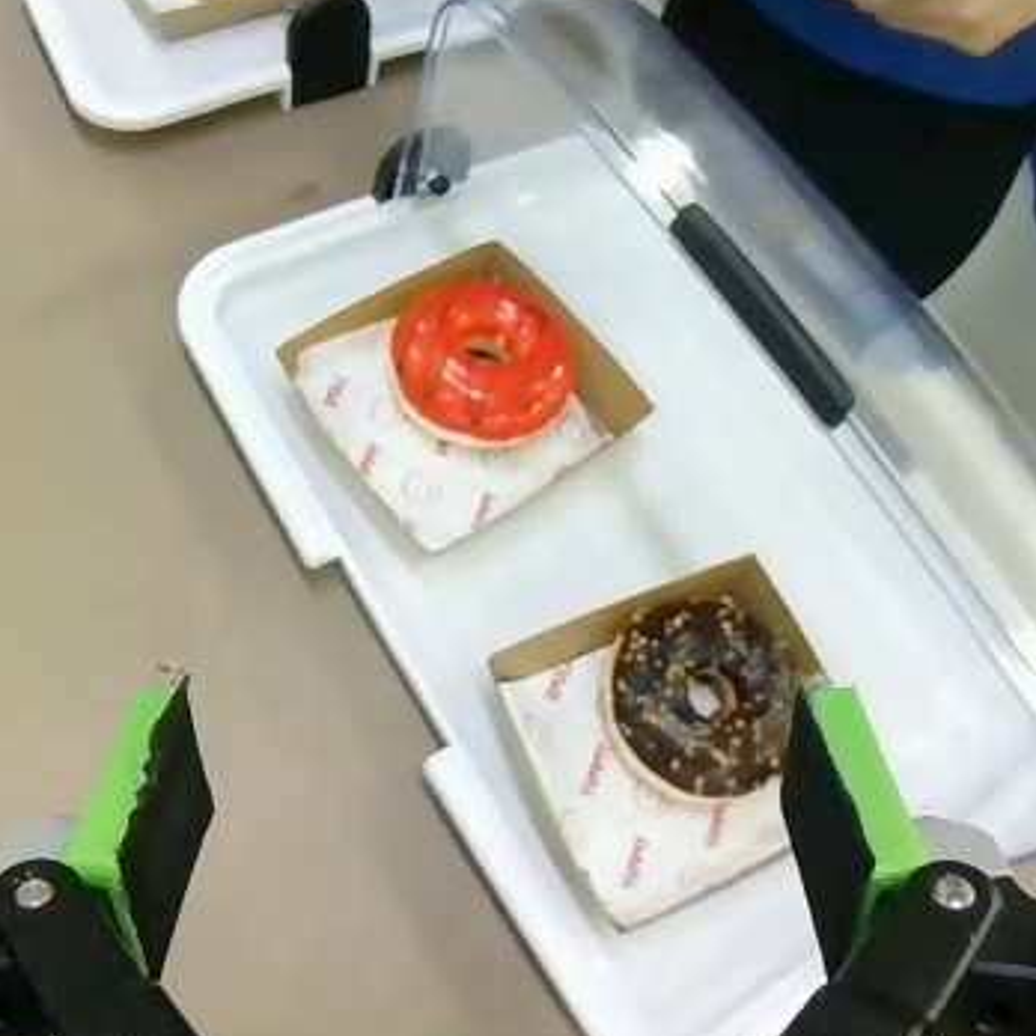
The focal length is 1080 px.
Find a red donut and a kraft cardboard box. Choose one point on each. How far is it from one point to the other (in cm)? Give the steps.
Red donut: pixel (480, 352), depth ≈ 52.4 cm
Kraft cardboard box: pixel (644, 849), depth ≈ 43.1 cm
Offset across the image ≈ 22.7 cm
Depth offset = 52.4 - 43.1 = 9.3 cm
Straight-line distance = √(offset across the image² + depth offset²) = √(22.7² + 9.3²) = 24.5 cm
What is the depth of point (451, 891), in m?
0.424
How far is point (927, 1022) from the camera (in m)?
0.073
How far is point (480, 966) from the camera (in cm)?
40.9
